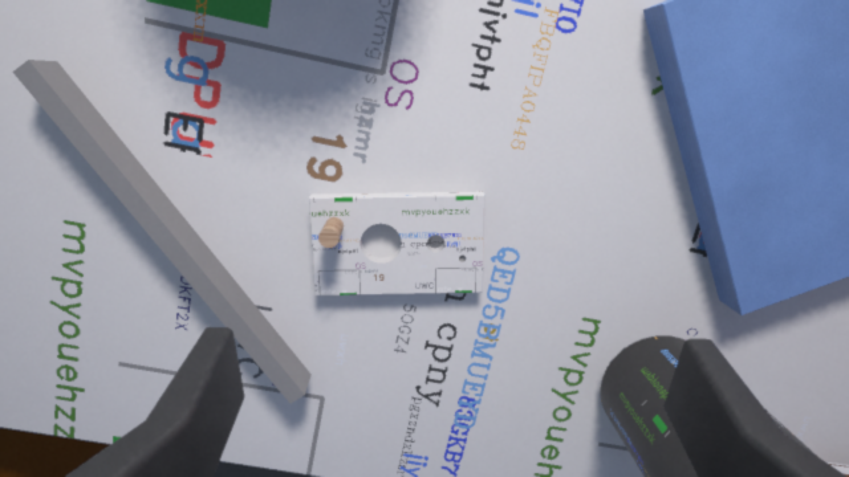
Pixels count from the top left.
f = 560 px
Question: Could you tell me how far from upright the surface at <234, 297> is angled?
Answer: approximately 1°

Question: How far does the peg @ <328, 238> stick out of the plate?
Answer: approximately 24 mm

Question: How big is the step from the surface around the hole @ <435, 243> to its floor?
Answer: approximately 8 mm

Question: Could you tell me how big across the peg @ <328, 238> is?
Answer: approximately 10 mm

